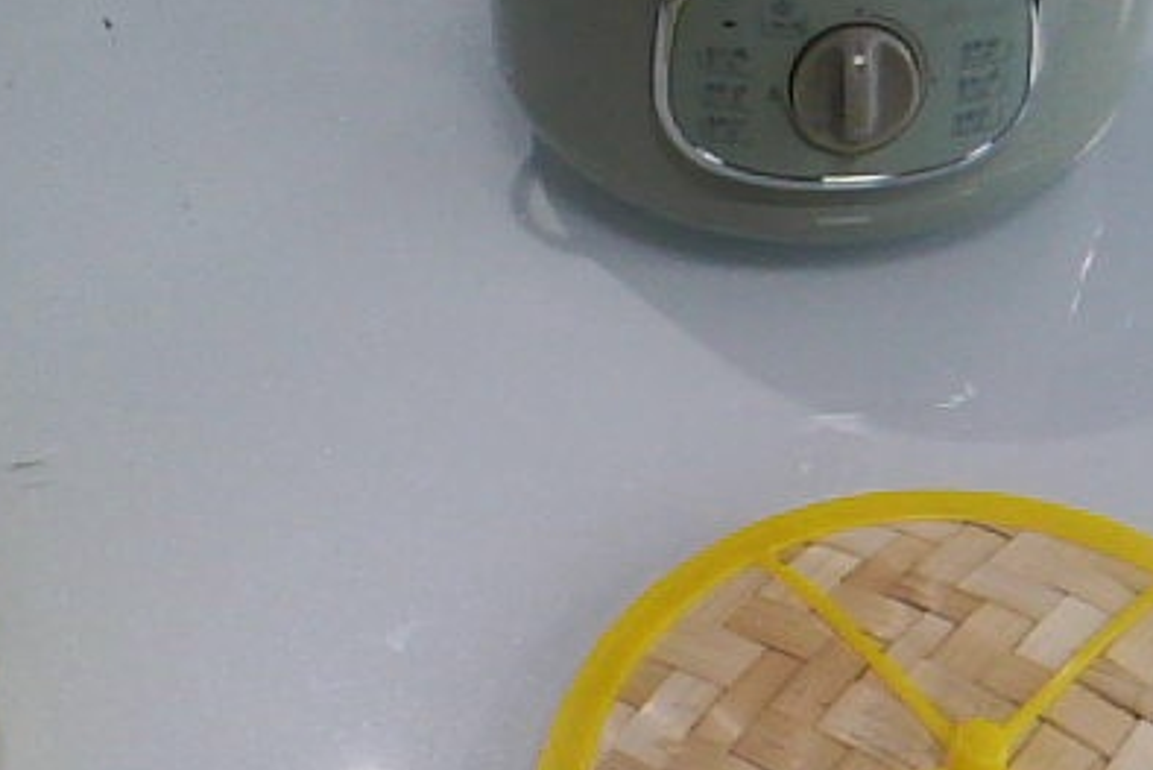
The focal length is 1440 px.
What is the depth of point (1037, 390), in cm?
48.3
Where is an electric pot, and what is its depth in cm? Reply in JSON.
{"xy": [850, 54], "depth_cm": 43.5}
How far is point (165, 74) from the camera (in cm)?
60.6
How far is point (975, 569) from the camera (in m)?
0.40
